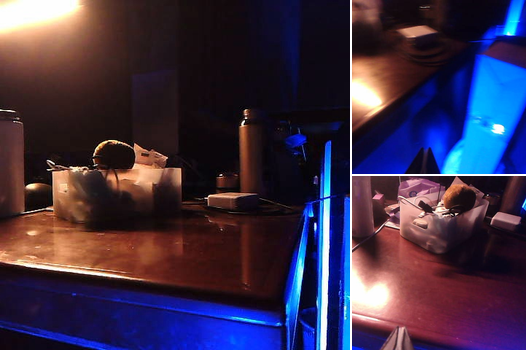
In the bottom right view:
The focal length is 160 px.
Prompt: How far is the fingertip position from the tall white bottle near x=356, y=205?
Response: approximately 34.2 cm

Prompt: How far ahead, along the approach direction, is the fuzzy brown kiwi near x=459, y=196 from the gripper fingers?
Response: approximately 30.4 cm

Prompt: Give the straight-line distance between the translucent box near x=437, y=230 and the tool tip.
Response: approximately 28.2 cm

Prompt: Which way should you move, and how far in each direction, so you point directly at the fuzzy brown kiwi near x=459, y=196?
Response: 9.4 cm right, 3.5 cm up

